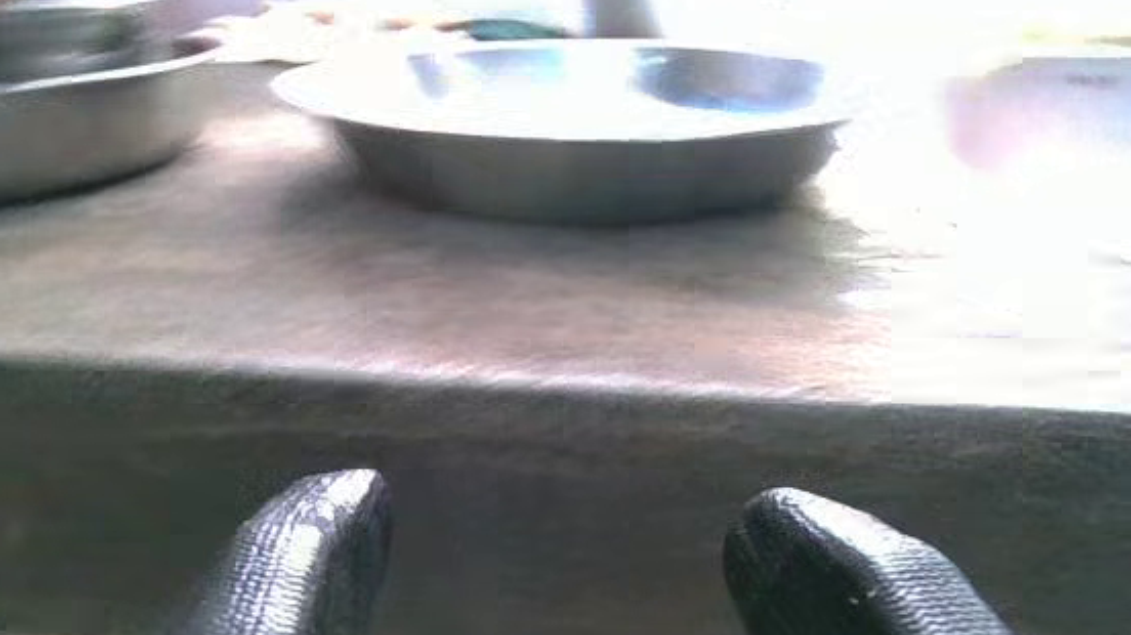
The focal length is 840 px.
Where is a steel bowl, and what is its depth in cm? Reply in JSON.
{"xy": [572, 99], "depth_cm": 31.2}
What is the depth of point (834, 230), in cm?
21.8
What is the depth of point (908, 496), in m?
0.143
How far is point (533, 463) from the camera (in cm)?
15.1
